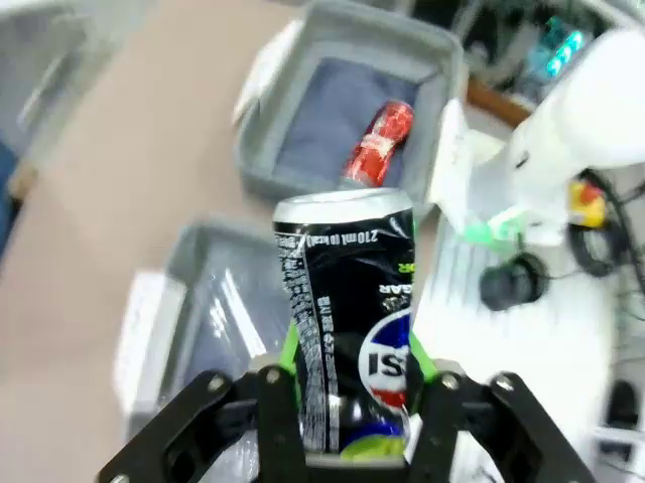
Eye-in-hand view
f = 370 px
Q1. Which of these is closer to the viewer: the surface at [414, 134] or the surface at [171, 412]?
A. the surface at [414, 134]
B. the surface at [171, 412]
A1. B

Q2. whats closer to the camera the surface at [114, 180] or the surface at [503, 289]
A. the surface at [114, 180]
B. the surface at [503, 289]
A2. A

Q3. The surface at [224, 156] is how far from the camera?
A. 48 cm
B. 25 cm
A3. A

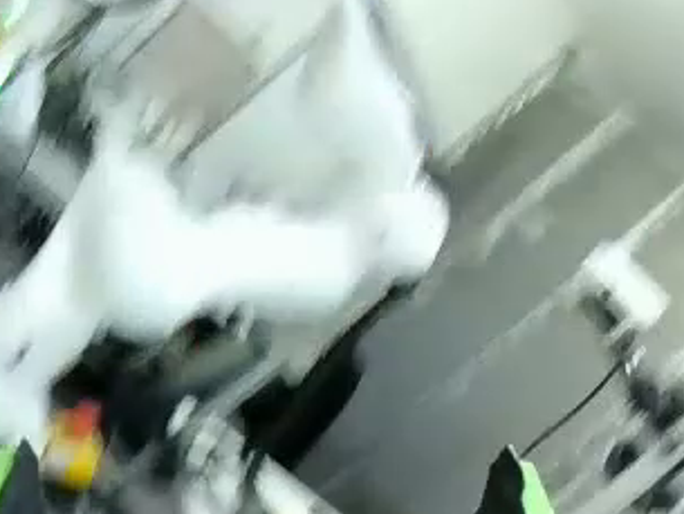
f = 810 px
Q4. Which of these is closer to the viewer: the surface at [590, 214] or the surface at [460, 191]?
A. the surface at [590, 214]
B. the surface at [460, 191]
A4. A

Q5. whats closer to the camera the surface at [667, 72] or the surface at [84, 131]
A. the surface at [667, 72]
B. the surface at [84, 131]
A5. B

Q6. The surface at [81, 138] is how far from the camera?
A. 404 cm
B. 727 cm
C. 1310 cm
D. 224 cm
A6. D

